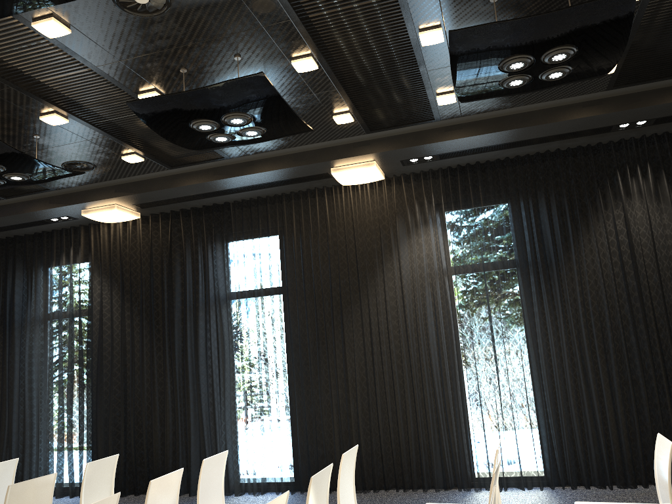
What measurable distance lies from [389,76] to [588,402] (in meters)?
3.70

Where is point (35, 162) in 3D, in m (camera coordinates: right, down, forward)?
(-2.51, -0.75, 4.85)

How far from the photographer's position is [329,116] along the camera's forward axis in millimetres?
5390

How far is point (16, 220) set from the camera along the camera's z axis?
7.43 meters

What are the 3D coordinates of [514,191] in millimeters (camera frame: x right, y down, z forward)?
(1934, -659, 6319)

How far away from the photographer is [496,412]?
6089 millimetres

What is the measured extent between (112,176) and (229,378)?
2707 millimetres

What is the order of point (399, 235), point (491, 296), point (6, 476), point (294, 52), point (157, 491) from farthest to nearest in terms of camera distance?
point (399, 235) > point (491, 296) > point (6, 476) > point (294, 52) > point (157, 491)

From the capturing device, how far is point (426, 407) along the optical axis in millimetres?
6170

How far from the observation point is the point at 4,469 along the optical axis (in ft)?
15.3

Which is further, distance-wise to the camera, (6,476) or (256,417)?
(256,417)

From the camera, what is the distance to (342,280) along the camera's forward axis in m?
6.67

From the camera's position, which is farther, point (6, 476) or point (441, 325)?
point (441, 325)

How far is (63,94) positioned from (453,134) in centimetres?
355

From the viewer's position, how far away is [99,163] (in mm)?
6121

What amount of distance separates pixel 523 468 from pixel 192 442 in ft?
12.2

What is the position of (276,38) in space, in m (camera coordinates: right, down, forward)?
(-0.41, -1.47, 4.02)

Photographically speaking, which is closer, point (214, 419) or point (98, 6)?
point (98, 6)

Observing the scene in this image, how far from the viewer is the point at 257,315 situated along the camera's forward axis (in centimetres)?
686

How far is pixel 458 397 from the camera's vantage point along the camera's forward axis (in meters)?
6.10

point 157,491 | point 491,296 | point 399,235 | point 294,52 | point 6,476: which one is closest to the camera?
point 157,491

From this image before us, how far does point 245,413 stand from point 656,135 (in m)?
5.37

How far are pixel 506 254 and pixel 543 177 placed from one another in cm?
91
